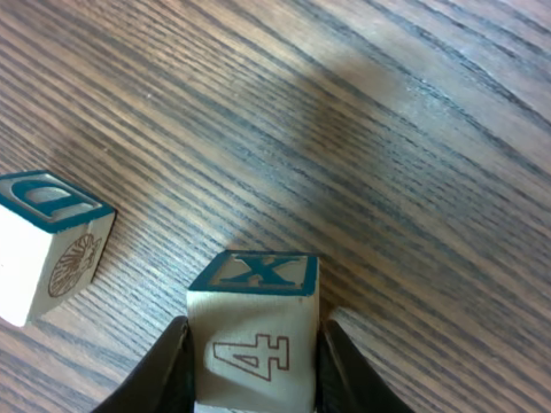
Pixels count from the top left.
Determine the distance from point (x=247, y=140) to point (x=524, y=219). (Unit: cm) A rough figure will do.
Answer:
8 cm.
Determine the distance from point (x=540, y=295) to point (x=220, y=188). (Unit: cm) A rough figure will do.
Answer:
9 cm.
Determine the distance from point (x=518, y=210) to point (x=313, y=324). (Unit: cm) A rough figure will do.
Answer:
6 cm.
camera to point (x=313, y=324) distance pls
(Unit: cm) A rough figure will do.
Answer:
8 cm.
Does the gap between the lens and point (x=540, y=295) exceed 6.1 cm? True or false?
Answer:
True.
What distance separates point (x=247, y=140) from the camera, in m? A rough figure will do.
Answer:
0.11 m.
